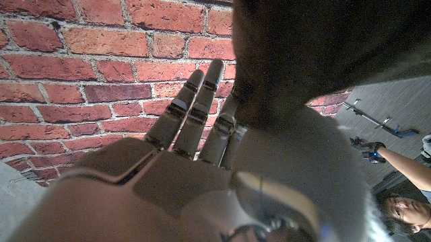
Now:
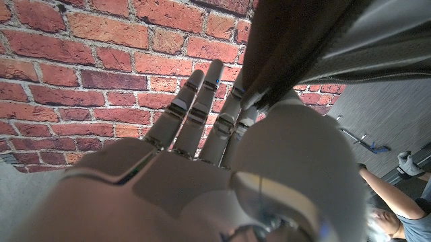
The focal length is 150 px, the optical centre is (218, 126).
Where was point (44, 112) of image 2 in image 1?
[55, 130]
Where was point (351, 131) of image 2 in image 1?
[372, 115]
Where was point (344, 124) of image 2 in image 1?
[363, 108]
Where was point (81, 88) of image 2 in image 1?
[86, 103]
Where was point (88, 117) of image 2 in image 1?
[97, 131]
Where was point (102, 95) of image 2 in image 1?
[108, 108]
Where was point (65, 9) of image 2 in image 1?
[59, 26]
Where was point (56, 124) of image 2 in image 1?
[68, 140]
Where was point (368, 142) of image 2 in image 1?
[392, 126]
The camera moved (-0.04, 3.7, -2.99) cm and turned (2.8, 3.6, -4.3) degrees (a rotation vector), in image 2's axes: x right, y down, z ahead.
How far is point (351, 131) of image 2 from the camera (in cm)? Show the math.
Same point in image 1: (372, 115)
Lens distortion: small
With the camera's turn undone = (372, 115) rotated by (-2.8, -3.6, 4.3) degrees = (354, 133)
Parallax in x = 354 − 351 = 3 px, too small to triangulate
Estimated depth ≈ 171.4 cm
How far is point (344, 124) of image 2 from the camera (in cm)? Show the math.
Same point in image 1: (363, 108)
Lens distortion: small
With the camera's turn undone = (363, 108) rotated by (-2.8, -3.6, 4.3) degrees = (346, 126)
Parallax in x = 346 − 344 = 2 px, too small to triangulate
Estimated depth ≈ 176.1 cm
